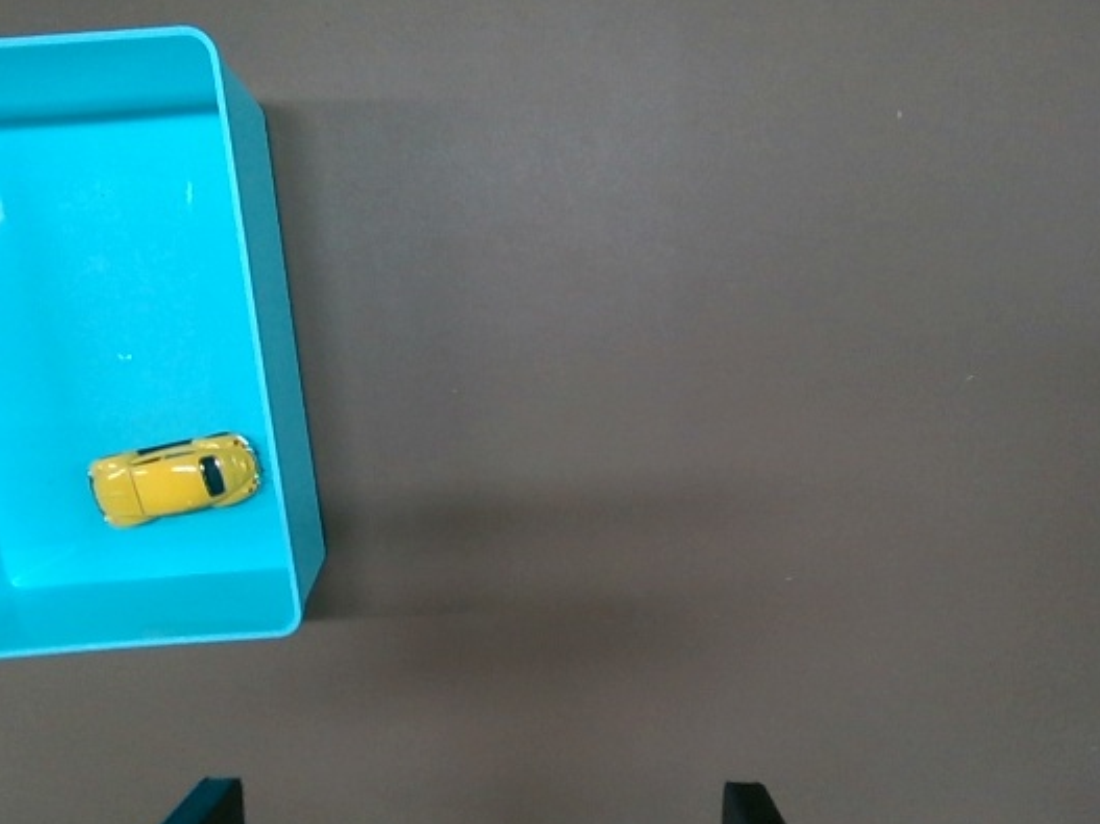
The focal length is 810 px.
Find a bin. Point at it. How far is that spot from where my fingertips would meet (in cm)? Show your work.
Where the fingertips would meet: pixel (487, 796), depth ≈ 16.4 cm
Bin: pixel (284, 357), depth ≈ 49.0 cm
Forward = object depth - fingertip depth = 49.0 - 16.4 = 32.6 cm
Right of the fingertips ≈ -14.4 cm
Down from the fingertips ≈ -14.3 cm
Total distance = √(forward² + right² + down²) = √(32.6² + (-14.4)² + (-14.3)²) = 38.4 cm
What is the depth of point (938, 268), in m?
0.53
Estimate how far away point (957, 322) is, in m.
0.53
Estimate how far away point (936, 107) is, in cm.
50.1
